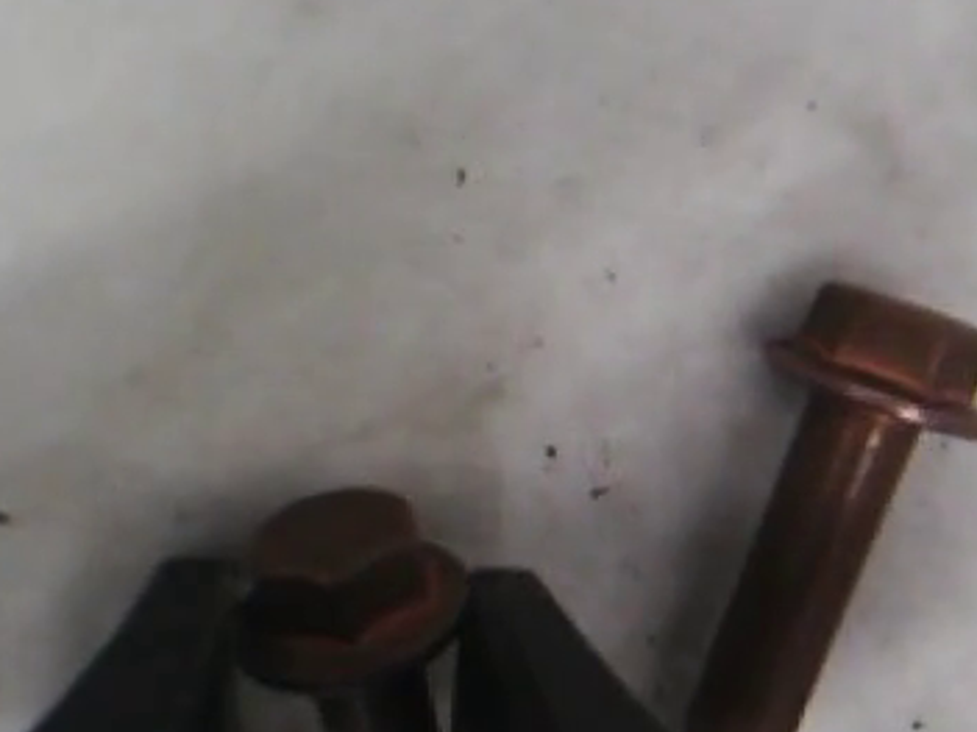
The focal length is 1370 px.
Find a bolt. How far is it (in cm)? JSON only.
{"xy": [892, 368], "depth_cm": 11.0}
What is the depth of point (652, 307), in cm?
11.3
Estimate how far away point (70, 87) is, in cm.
9.8
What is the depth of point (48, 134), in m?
0.098
